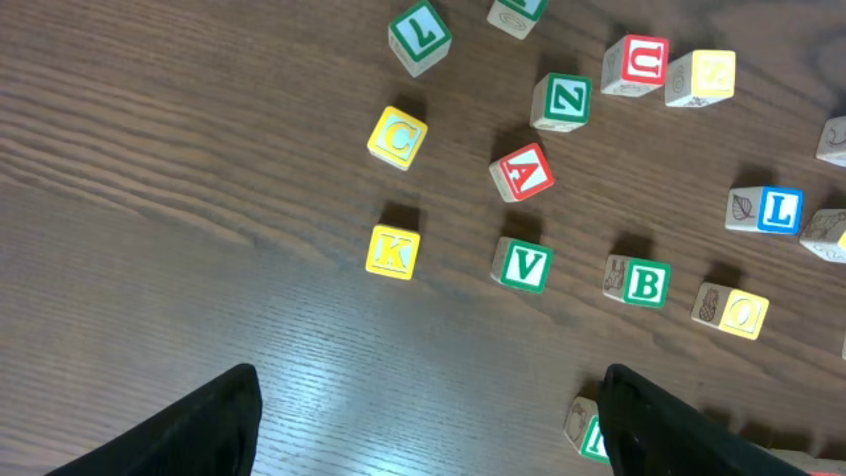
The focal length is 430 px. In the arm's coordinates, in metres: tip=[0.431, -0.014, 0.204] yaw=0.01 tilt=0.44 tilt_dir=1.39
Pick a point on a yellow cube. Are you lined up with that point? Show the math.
Yellow cube: at (394, 143)
Going straight down, the gripper lands at: (399, 283)
Error right in the image ≈ -0.003 m
Error up in the image ≈ 0.088 m
Image right, in the arm's axes = (cos(yaw), sin(yaw)) = (cos(0.01), sin(0.01)) = (1.000, 0.010)
Image up, in the arm's axes = (-sin(yaw), cos(yaw)) = (-0.010, 1.000)
Move = error right × image right + error up × image up = -0.003 × (1.000, 0.010) + 0.088 × (-0.010, 1.000) = (-0.004, 0.088) m
Goal = tip + move = (0.431, -0.014) + (-0.004, 0.088) = (0.427, 0.074) m
Distance to move = √((-0.004)² + 0.088²) = 0.088 m
Lined up (within 0.02 m)? 0.088 ≥ 0.02, so no
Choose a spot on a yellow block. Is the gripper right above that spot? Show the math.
Yellow block: at (394, 243)
Going straight down, the gripper lands at: (399, 283)
Error right in the image ≈ -0.003 m
Error up in the image ≈ 0.025 m
Image right, in the arm's axes = (cos(yaw), sin(yaw)) = (cos(0.01), sin(0.01)) = (1.000, 0.010)
Image up, in the arm's axes = (-sin(yaw), cos(yaw)) = (-0.010, 1.000)
Move = error right × image right + error up × image up = -0.003 × (1.000, 0.010) + 0.025 × (-0.010, 1.000) = (-0.003, 0.025) m
Goal = tip + move = (0.431, -0.014) + (-0.003, 0.025) = (0.428, 0.011) m
Distance to move = √((-0.003)² + 0.025²) = 0.025 m
Lined up (within 0.02 m)? 0.025 ≥ 0.02, so no
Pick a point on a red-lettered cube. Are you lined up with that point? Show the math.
Red-lettered cube: at (521, 172)
Going straight down, the gripper lands at: (399, 283)
Error right in the image ≈ 0.078 m
Error up in the image ≈ 0.071 m
Image right, in the arm's axes = (cos(yaw), sin(yaw)) = (cos(0.01), sin(0.01)) = (1.000, 0.010)
Image up, in the arm's axes = (-sin(yaw), cos(yaw)) = (-0.010, 1.000)
Move = error right × image right + error up × image up = 0.078 × (1.000, 0.010) + 0.071 × (-0.010, 1.000) = (0.077, 0.072) m
Goal = tip + move = (0.431, -0.014) + (0.077, 0.072) = (0.508, 0.058) m
Distance to move = √(0.077² + 0.072²) = 0.105 m
Lined up (within 0.02 m)? 0.105 ≥ 0.02, so no
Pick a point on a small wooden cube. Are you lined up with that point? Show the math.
Small wooden cube: at (562, 90)
Going straight down, the gripper lands at: (399, 283)
Error right in the image ≈ 0.103 m
Error up in the image ≈ 0.124 m
Image right, in the arm's axes = (cos(yaw), sin(yaw)) = (cos(0.01), sin(0.01)) = (1.000, 0.010)
Image up, in the arm's axes = (-sin(yaw), cos(yaw)) = (-0.010, 1.000)
Move = error right × image right + error up × image up = 0.103 × (1.000, 0.010) + 0.124 × (-0.010, 1.000) = (0.102, 0.125) m
Goal = tip + move = (0.431, -0.014) + (0.102, 0.125) = (0.533, 0.111) m
Distance to move = √(0.102² + 0.125²) = 0.161 m
Lined up (within 0.02 m)? 0.161 ≥ 0.02, so no
